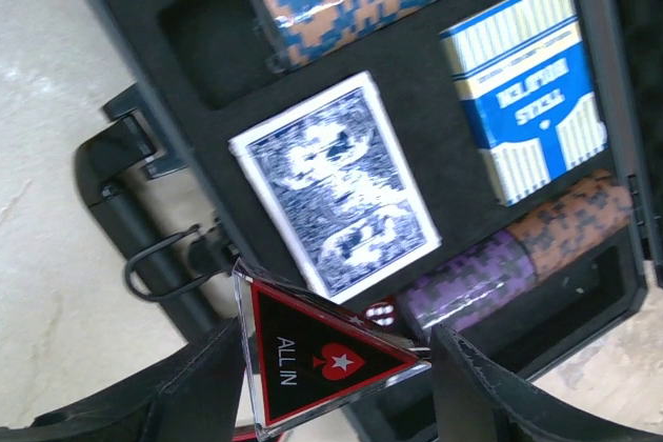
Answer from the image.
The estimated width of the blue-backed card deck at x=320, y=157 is 6.6 cm.
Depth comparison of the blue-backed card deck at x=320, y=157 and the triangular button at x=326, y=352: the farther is the blue-backed card deck.
